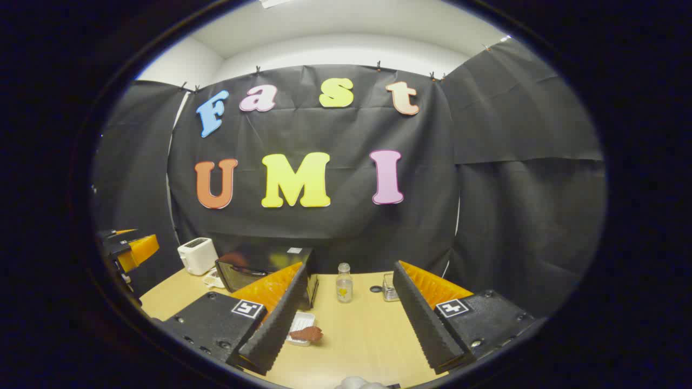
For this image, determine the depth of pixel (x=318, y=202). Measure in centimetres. From where the picture was taken, pixel (x=318, y=202) is about 84.7 cm away.
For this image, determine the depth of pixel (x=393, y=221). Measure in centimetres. From where the picture was taken, pixel (x=393, y=221) is about 85.2 cm away.
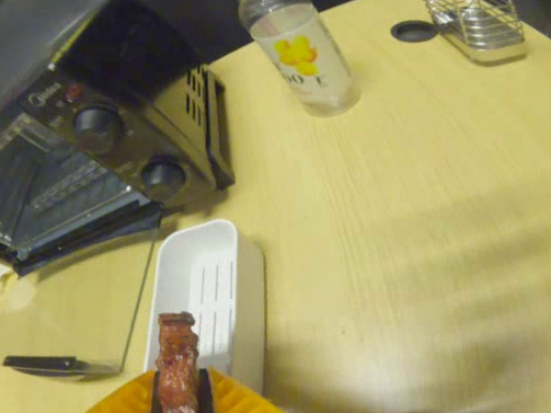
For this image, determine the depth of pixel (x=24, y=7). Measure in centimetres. From where the picture was taken, pixel (x=24, y=7) is about 40.0 cm away.
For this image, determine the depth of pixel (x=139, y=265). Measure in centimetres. From where the picture was taken, pixel (x=139, y=265) is about 32.7 cm away.
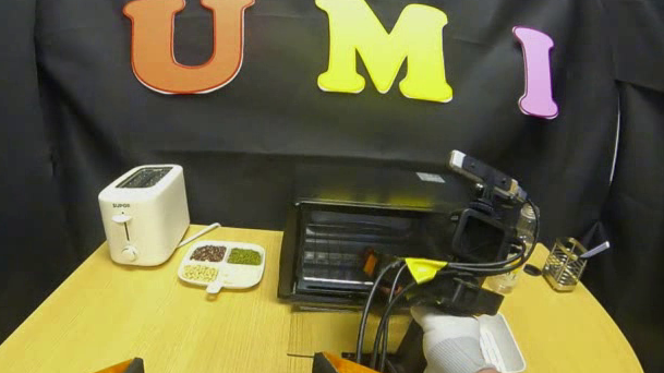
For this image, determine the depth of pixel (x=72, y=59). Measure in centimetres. From where the picture was taken, pixel (x=72, y=59) is about 58.8 cm away.
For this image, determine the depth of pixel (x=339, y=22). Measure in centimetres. From where the picture was taken, pixel (x=339, y=22) is about 74.4 cm away.
